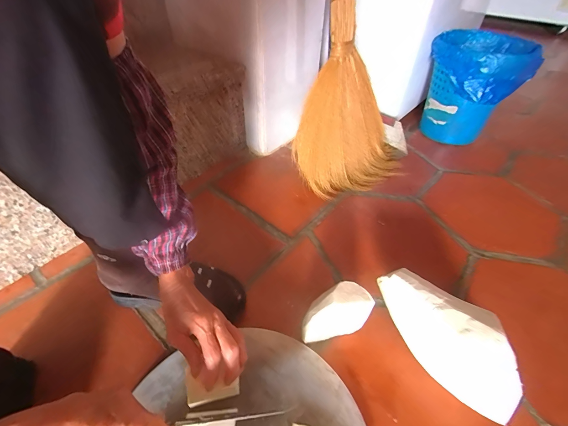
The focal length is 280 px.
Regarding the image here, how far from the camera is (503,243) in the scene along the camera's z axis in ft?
2.12

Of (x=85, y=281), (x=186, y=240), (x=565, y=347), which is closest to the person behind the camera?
(x=186, y=240)

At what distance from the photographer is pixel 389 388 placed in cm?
36.8

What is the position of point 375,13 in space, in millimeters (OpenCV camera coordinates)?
(270, -586, 814)

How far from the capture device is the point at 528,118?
86.5 centimetres

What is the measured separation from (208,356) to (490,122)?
3.436ft

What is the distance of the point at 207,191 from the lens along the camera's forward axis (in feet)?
2.09

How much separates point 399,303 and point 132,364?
38.7 cm

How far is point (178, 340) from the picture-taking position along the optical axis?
34.8 cm

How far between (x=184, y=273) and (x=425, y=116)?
2.538 ft

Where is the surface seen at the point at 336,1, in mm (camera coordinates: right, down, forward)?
(99, -395, 515)

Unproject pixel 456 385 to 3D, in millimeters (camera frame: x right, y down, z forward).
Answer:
(207, 207, 332)

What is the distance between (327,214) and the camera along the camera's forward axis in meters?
0.60

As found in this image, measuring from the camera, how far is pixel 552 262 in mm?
503

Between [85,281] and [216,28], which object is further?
[216,28]

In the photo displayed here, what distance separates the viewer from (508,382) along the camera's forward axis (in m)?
0.30

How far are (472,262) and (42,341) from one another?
28.63 inches

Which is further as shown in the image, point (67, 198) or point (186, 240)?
point (186, 240)

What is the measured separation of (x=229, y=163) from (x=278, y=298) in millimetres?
390

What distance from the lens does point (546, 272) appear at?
19.08 inches

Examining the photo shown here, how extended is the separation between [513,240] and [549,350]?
0.980 feet

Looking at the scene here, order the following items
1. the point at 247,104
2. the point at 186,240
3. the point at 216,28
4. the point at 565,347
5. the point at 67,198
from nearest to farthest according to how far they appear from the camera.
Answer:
the point at 67,198
the point at 186,240
the point at 565,347
the point at 216,28
the point at 247,104
